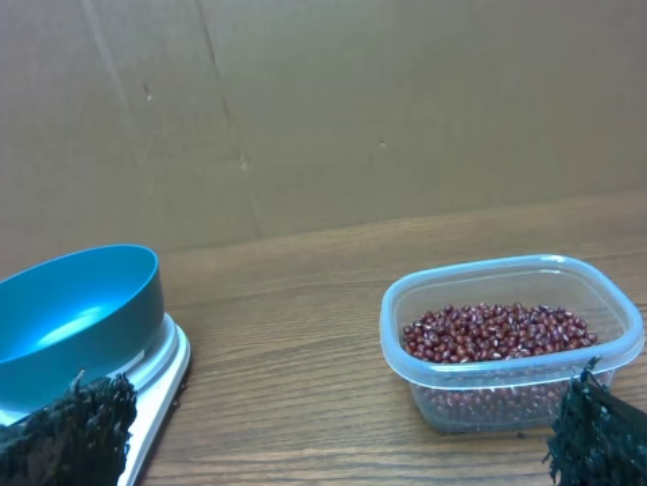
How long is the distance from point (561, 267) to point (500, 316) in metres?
0.06

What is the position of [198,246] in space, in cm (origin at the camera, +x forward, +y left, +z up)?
(66.9, 18.6, -0.5)

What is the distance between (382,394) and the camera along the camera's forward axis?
0.33 m

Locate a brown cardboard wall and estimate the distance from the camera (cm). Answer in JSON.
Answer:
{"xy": [392, 93], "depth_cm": 54.9}

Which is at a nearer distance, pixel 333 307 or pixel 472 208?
pixel 333 307

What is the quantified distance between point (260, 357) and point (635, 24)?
1.852 ft

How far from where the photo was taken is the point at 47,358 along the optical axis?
29.7 cm

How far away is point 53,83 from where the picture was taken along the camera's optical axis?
576 millimetres

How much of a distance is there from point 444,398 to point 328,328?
174mm

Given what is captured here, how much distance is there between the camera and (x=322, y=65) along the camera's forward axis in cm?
54.0

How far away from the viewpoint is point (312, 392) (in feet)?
1.16

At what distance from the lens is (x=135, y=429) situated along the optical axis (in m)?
0.32

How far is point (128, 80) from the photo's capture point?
0.57 metres

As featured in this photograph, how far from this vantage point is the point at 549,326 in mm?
304

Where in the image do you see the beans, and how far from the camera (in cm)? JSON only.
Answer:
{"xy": [495, 332], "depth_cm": 30.4}

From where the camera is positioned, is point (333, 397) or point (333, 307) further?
point (333, 307)

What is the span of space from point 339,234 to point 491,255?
0.21m

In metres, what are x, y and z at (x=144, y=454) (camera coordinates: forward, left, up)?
(0.315, 0.125, -0.148)

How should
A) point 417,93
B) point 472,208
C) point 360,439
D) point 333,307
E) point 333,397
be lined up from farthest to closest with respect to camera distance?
point 472,208
point 417,93
point 333,307
point 333,397
point 360,439
